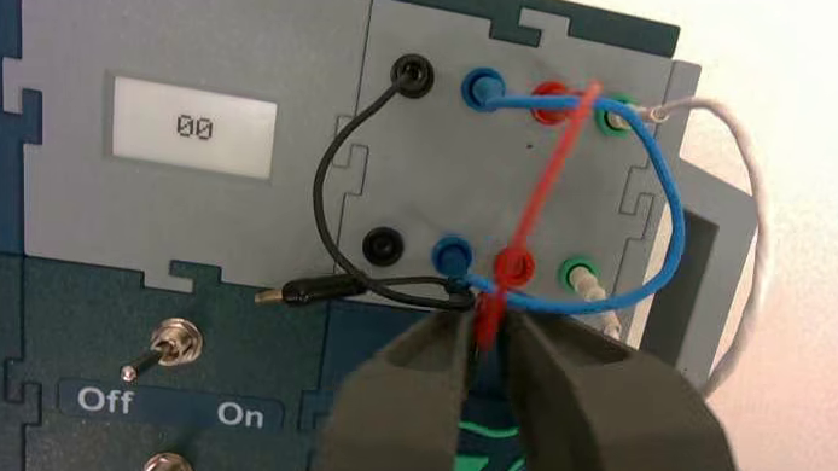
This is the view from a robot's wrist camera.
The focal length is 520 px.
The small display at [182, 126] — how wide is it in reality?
25mm
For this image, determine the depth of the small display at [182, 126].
161mm
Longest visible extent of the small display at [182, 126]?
49mm
